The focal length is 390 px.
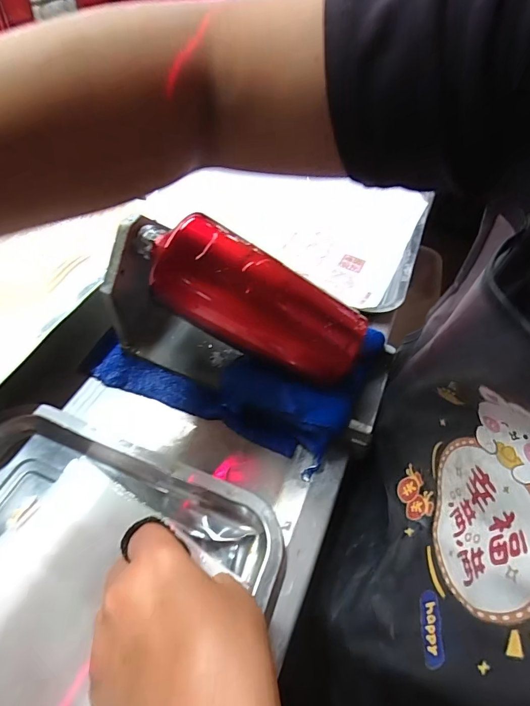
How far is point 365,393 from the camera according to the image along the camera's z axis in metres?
0.366

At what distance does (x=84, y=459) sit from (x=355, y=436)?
0.730ft

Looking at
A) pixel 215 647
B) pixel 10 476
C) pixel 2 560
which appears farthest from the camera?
pixel 10 476

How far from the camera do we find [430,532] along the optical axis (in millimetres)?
238

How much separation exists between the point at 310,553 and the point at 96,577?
153 mm

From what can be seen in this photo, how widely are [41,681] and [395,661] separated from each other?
213 mm

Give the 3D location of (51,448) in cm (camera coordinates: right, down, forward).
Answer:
(-17.7, 7.9, 32.0)

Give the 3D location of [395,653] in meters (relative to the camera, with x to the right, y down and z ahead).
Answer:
(0.074, 0.169, 0.218)

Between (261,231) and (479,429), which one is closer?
(479,429)

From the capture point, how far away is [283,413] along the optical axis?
308 mm

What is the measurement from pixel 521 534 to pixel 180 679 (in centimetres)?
15.9

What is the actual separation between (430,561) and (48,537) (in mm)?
261

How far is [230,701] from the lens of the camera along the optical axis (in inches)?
5.63

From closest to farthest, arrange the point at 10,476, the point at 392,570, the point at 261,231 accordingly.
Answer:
1. the point at 392,570
2. the point at 10,476
3. the point at 261,231

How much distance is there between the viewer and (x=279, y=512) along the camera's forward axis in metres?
0.303

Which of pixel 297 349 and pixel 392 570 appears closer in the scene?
pixel 392 570

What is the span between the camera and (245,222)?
0.462m

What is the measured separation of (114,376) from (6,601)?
7.27 inches

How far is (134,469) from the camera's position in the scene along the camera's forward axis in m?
0.304

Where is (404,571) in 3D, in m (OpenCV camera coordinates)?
(0.086, 0.135, 0.239)

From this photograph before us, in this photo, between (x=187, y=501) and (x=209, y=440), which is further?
(x=209, y=440)

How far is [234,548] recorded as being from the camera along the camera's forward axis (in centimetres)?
28.1

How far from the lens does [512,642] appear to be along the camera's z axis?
6.69 inches
